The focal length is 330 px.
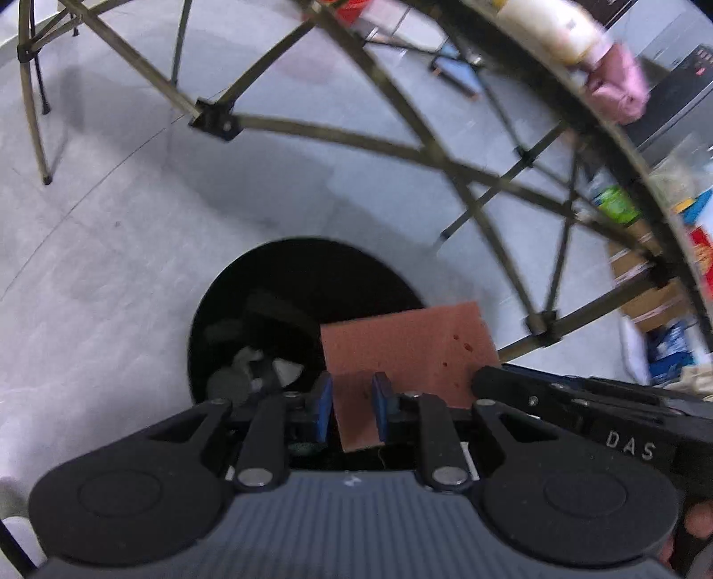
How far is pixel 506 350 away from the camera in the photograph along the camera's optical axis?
1.220 feet

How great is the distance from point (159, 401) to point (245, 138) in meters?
0.582

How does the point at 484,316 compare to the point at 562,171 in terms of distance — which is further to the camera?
the point at 562,171

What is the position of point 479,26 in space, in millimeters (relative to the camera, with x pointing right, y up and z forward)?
(45, 98, 83)

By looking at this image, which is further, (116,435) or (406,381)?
(116,435)

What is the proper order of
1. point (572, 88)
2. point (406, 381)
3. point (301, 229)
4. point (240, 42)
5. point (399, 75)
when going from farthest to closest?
point (399, 75)
point (240, 42)
point (301, 229)
point (406, 381)
point (572, 88)

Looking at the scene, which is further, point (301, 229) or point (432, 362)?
point (301, 229)

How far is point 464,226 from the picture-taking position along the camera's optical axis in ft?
2.819

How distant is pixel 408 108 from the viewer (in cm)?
19.1

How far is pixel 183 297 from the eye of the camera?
479 mm

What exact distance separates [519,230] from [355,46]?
1010 mm

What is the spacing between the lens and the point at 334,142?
0.243m

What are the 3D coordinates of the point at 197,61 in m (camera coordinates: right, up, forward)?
(-0.469, 0.718, 0.731)

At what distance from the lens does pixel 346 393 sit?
0.531ft

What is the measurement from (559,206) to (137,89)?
0.942 meters

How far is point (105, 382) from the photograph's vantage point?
1.222 ft

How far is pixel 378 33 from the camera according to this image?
4.196 feet

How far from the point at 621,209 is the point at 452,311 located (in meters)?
2.220

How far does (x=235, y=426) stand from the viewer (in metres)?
0.087

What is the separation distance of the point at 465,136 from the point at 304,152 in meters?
0.778

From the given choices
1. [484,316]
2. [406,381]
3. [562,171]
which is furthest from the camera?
[562,171]

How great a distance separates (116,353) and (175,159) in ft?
1.333

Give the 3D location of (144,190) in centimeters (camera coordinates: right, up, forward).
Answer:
(-39.5, 20.6, 51.4)
